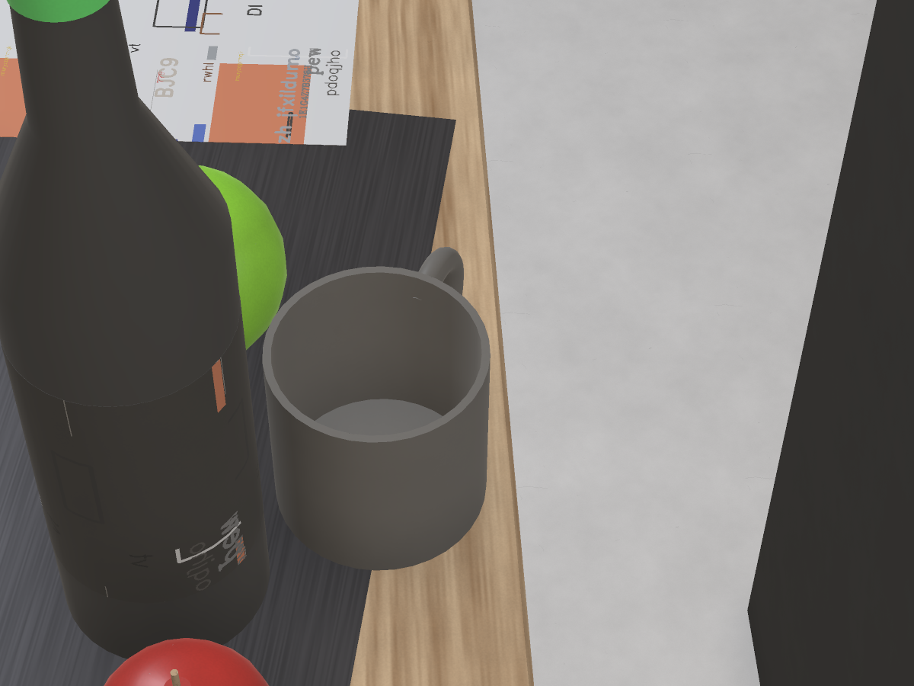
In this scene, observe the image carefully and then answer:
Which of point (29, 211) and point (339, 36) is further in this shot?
point (339, 36)

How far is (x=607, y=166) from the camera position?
2.07m

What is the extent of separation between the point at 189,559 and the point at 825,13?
5.416 feet

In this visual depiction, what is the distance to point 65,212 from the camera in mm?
588

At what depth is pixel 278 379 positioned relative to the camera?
763 mm

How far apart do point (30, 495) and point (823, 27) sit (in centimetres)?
156.8

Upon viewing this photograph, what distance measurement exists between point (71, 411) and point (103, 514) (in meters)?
0.05

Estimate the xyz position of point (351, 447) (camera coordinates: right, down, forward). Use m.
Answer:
(-0.036, 0.036, 0.716)

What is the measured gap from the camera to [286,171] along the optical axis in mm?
905

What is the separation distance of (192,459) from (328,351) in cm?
13.4

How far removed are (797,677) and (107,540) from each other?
0.94 m

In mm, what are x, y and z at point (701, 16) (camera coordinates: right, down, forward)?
(261, -349, 2218)

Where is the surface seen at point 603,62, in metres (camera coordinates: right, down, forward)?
(0.153, -0.294, 2.171)

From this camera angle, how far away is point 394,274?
0.76 meters

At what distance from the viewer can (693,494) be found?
71.55 inches

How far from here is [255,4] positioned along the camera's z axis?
975 mm

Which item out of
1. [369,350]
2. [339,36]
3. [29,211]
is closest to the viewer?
[29,211]

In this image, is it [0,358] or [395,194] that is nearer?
[0,358]

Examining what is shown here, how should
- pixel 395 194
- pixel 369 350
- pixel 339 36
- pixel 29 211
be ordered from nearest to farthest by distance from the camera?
pixel 29 211, pixel 369 350, pixel 395 194, pixel 339 36

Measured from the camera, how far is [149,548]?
691 millimetres

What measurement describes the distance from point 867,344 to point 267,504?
592 mm

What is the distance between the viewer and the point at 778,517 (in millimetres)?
1589
